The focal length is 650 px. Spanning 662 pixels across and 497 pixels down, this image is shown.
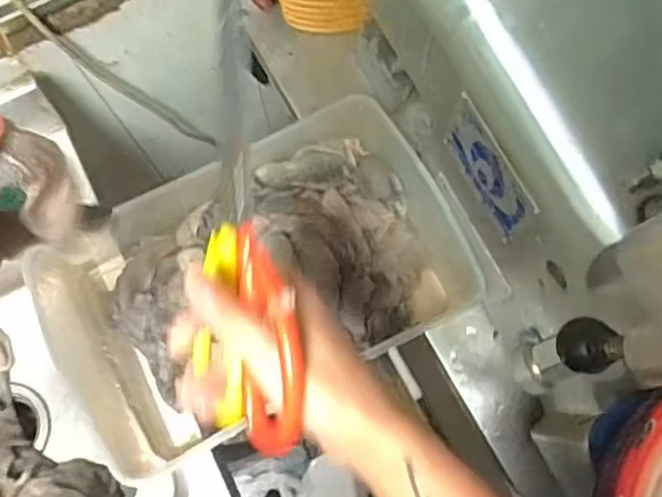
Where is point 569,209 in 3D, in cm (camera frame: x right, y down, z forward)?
(15.1, -2.5, 41.2)

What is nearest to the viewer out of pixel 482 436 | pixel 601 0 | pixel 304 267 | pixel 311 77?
pixel 601 0

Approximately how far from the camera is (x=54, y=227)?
1.190 ft

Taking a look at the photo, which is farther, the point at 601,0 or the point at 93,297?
the point at 93,297

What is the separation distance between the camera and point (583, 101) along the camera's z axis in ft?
1.345

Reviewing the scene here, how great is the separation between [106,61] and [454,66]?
452 mm

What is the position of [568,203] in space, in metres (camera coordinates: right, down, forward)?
(0.150, -0.028, 0.411)

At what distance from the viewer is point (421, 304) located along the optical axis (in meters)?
0.678

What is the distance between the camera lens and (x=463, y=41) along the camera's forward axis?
17.50 inches

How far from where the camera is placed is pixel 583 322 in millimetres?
352

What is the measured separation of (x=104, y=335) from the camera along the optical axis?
2.147 feet

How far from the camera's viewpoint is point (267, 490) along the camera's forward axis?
131.1 centimetres

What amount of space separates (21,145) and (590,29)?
1.143 feet

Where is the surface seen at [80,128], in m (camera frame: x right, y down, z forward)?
(-0.312, -0.150, 0.806)

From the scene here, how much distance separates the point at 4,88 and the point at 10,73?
0.017m

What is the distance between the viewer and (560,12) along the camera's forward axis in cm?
42.2

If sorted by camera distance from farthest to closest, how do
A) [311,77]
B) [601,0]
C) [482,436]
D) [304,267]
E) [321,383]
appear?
[311,77] > [482,436] > [304,267] > [601,0] > [321,383]

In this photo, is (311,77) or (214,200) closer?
(214,200)

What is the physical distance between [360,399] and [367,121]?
42.0 centimetres

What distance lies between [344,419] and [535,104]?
0.776 ft

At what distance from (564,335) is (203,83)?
2.551 feet

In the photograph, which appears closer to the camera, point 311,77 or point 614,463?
point 614,463

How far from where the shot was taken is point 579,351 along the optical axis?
345mm
